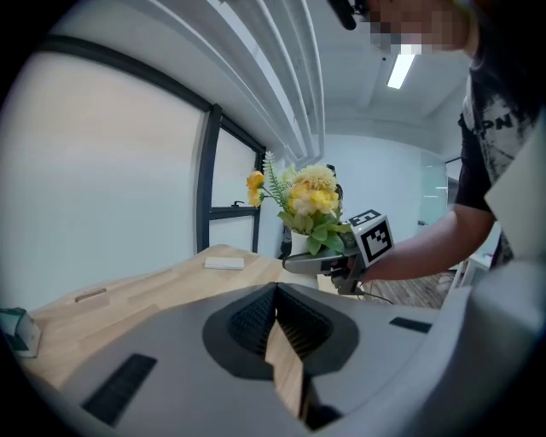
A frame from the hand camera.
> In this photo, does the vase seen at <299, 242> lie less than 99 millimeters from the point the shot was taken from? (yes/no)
No
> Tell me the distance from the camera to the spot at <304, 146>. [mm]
1943 millimeters
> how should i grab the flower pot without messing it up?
grip the pot gently by its sides, keep it upright and avoid squashing the petals.
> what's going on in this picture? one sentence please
a person in a dark t-shirt is near a light wooden table in a bright room, with a gripper device holding a small pot of flowers.
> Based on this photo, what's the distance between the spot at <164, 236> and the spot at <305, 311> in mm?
993 millimeters
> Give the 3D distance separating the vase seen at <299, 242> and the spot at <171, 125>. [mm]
1036 millimeters
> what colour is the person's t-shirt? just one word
black
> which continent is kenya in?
africa
